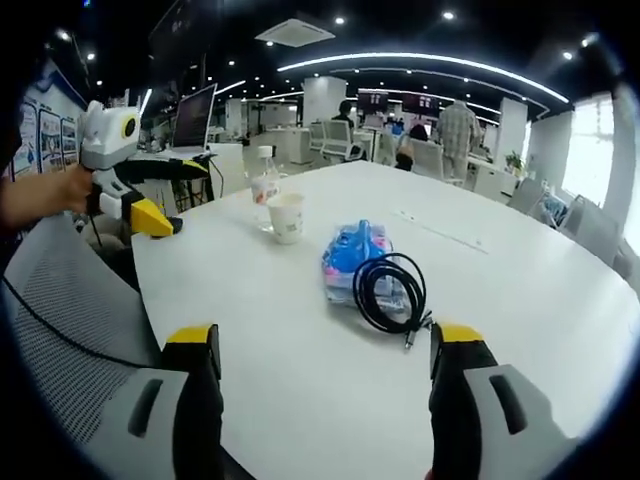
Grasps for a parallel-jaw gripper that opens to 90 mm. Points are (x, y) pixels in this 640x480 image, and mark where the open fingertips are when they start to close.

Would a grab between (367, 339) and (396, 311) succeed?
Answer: Yes

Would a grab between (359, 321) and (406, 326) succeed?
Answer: No

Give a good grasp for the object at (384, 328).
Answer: [[402, 299], [421, 268]]

